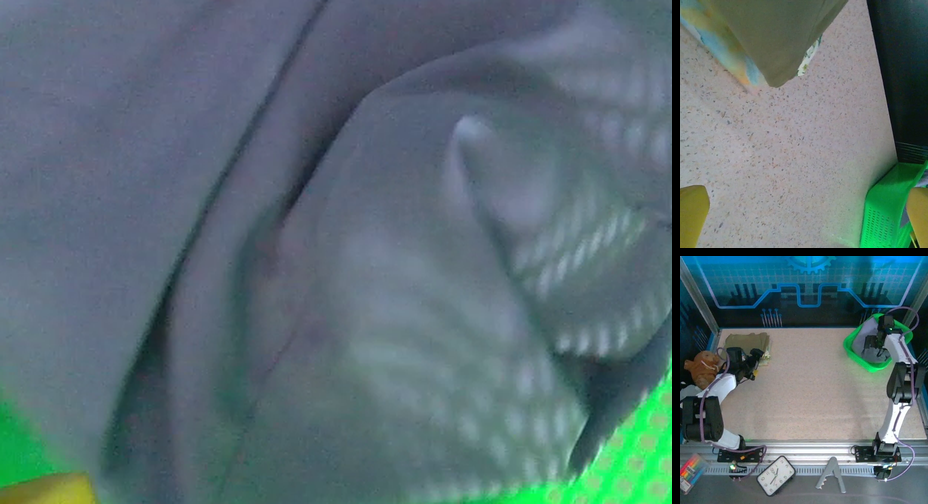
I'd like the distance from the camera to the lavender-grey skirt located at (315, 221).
About 0.158 m.
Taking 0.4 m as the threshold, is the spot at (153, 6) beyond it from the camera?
No.
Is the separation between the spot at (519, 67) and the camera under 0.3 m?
Yes.
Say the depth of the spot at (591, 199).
About 0.155 m.
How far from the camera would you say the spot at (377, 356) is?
About 0.157 m.
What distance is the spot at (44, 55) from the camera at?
About 0.155 m.
